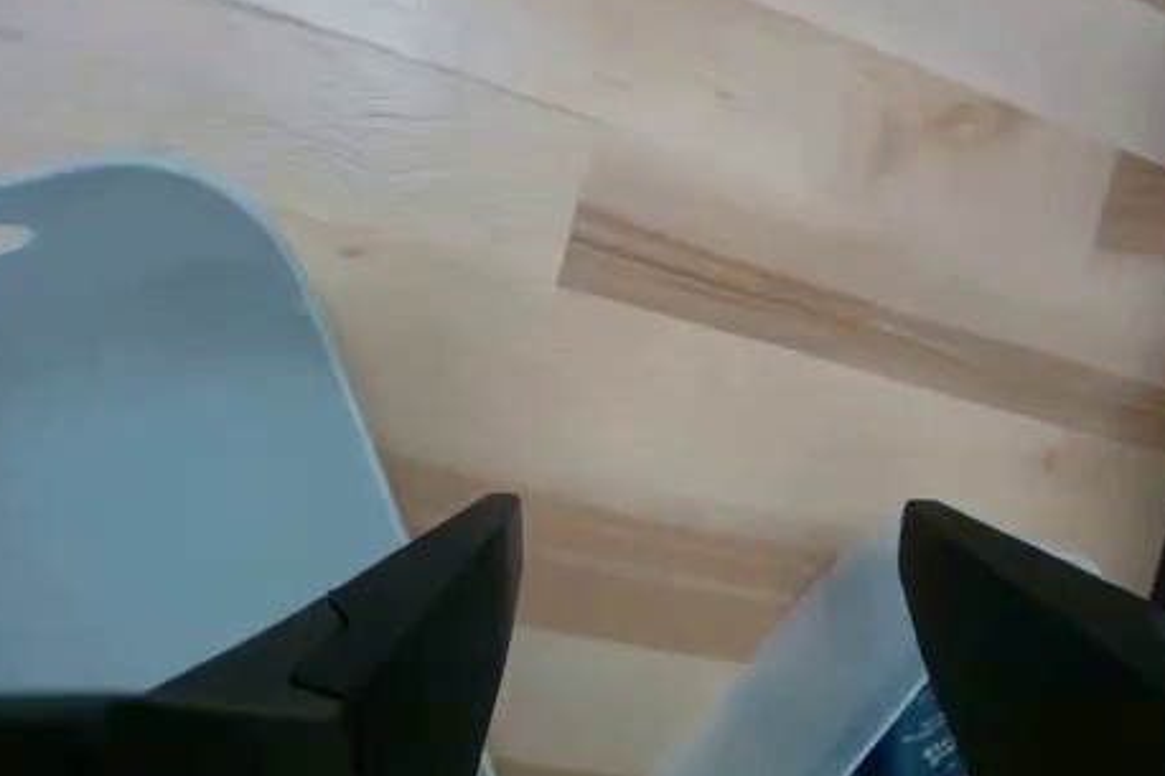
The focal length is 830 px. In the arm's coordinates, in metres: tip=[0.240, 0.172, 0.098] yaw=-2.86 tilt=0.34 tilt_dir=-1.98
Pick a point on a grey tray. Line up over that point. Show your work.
Grey tray: pixel (75, 438)
Spot straight below the gripper: (579, 419)
Offset right in the image: about -0.119 m
Offset up in the image: about -0.001 m
Image right, in the arm's axes = (cos(yaw), sin(yaw)) = (cos(-2.86), sin(-2.86)) = (-0.961, -0.278)
Image up, in the arm's axes = (-sin(yaw), cos(yaw)) = (0.278, -0.961)
Move = offset right * image right + offset up * image up = -0.119 * (-0.961, -0.278) + (-0.001) * (0.278, -0.961) = (0.114, 0.034) m
New position = tip + move = (0.240, 0.172) + (0.114, 0.034) = (0.354, 0.206) m
Length of the move = sqrt(0.114^2 + 0.034^2) = 0.119 m
Lined up to begin with (within 0.02 m)? 0.119 >= 0.02, so no
